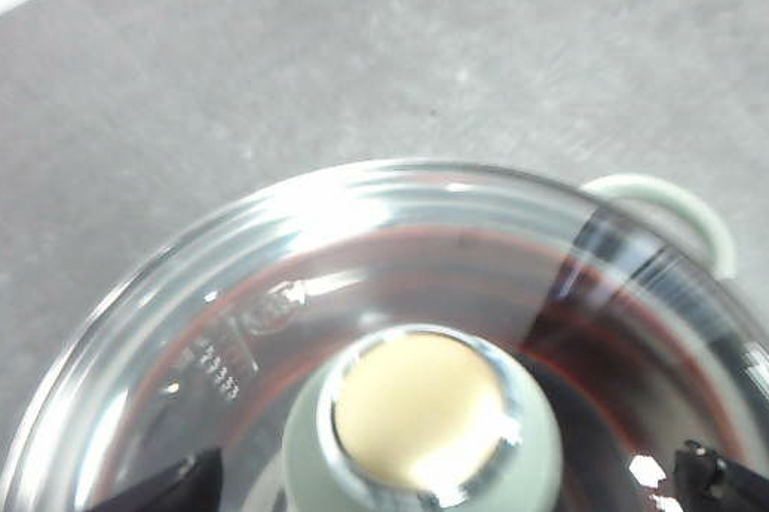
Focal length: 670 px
### Before I do anything, I need to know how wide the knob is. (Unit: m) No need to be exact.
The physical width of the knob comes out to 0.04m.

### Let me know the depth of the knob. (Unit: m) No need to be exact.
The knob is at a depth of 0.15m.

